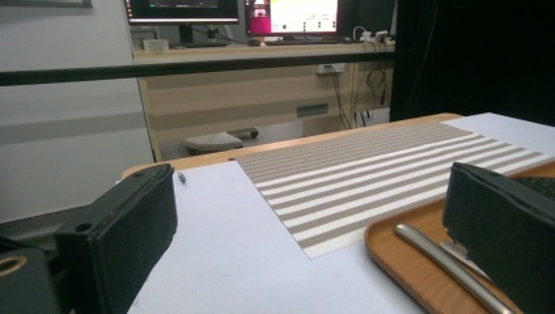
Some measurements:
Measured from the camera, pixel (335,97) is 1.73 m away.
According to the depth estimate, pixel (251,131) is 2.30 m from the camera.
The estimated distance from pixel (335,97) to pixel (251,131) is 0.81 m.
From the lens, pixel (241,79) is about 1.45 m away.
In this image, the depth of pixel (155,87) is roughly 1.29 m.
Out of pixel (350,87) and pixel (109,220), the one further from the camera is pixel (350,87).
